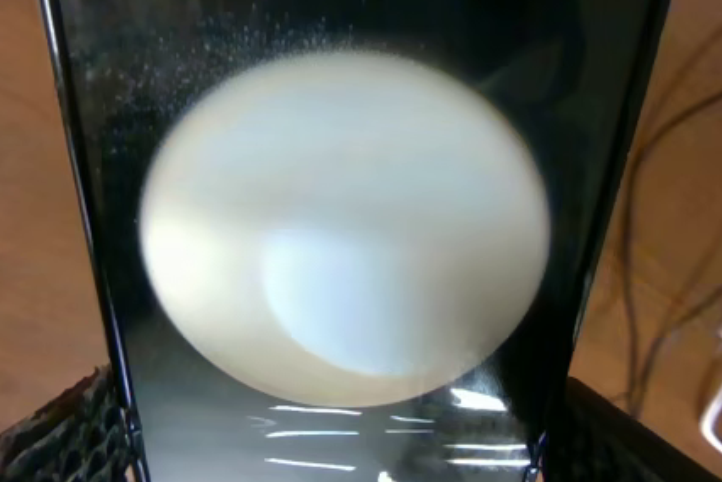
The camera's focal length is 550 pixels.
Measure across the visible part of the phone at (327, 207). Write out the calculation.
Real span ≈ 7.4 cm
Edge pixels: (82, 207), (610, 207)
Span in pixels = 610 - 82 = 528 px
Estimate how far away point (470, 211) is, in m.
0.075
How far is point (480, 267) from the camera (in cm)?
7.8
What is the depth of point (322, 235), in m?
0.076
